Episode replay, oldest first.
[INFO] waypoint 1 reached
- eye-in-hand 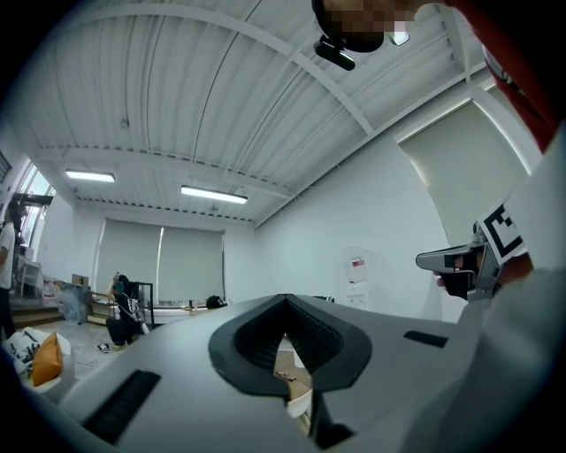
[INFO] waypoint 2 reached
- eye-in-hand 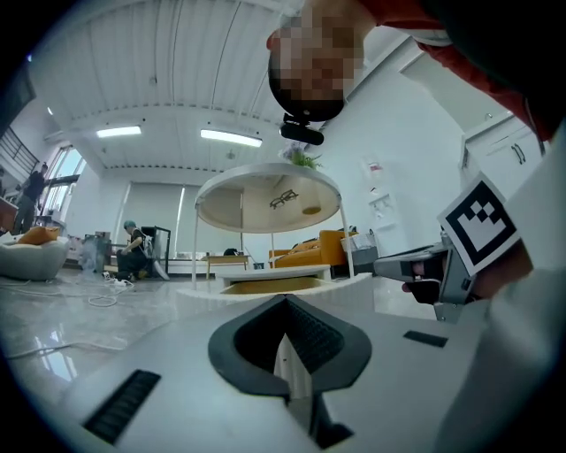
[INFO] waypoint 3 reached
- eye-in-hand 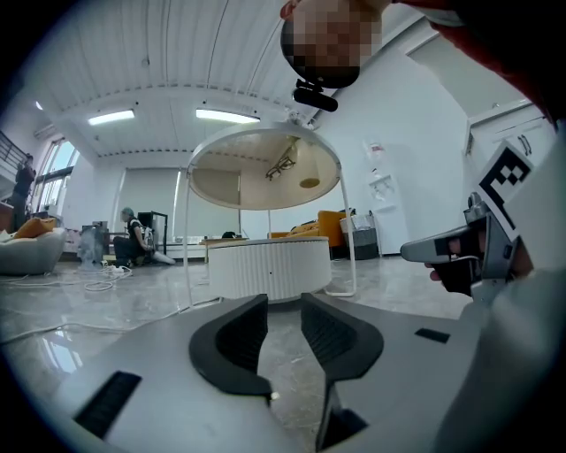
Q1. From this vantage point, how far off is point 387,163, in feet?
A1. 3.6

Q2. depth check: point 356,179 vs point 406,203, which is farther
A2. point 356,179

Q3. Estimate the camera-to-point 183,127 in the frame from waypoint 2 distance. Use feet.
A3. 6.3

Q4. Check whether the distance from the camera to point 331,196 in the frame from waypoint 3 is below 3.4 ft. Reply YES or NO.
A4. NO

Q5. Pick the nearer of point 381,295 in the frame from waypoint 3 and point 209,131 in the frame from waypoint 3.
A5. point 381,295 in the frame from waypoint 3

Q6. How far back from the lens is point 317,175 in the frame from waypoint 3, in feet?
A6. 1.6

